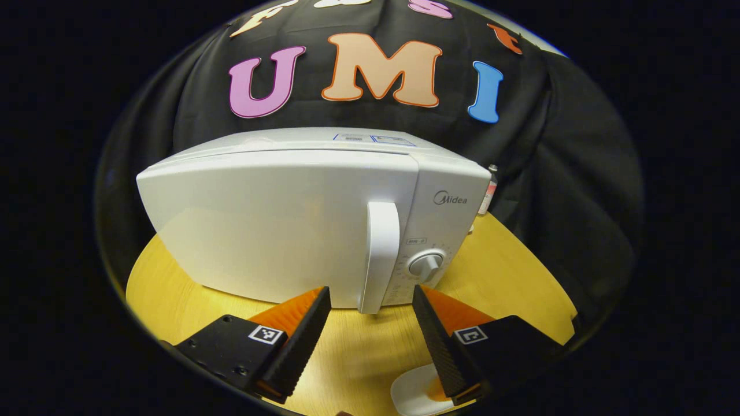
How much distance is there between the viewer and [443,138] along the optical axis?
51.0 centimetres

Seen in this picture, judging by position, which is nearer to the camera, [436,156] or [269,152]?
[269,152]

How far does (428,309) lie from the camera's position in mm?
104

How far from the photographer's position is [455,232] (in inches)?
6.28

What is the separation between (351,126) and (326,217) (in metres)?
0.448

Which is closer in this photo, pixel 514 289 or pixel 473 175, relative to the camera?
pixel 473 175

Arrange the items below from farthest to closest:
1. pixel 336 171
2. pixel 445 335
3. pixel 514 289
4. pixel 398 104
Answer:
pixel 398 104 → pixel 514 289 → pixel 336 171 → pixel 445 335

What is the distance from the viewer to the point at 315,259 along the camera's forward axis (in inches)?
6.52

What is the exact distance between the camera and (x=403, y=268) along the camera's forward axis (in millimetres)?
184

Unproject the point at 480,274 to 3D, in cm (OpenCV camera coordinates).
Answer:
(22.8, 14.4, 31.1)

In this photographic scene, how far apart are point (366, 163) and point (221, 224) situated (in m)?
0.148

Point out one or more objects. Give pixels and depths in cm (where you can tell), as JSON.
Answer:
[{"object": "food", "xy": [439, 390]}, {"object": "yellow tabletop", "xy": [520, 271], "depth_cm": 30.7}, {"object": "handle", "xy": [381, 260]}, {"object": "microwave", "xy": [289, 225], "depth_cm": 14.1}, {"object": "dial", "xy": [426, 264], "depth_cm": 16.9}]

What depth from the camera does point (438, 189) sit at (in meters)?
0.133

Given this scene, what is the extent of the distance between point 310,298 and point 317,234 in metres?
0.060

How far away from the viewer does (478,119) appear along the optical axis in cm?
46.6

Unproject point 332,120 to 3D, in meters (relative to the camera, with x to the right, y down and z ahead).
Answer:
(-0.110, -0.304, 0.470)

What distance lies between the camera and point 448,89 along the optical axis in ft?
1.338

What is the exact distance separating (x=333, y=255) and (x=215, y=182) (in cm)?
13.1
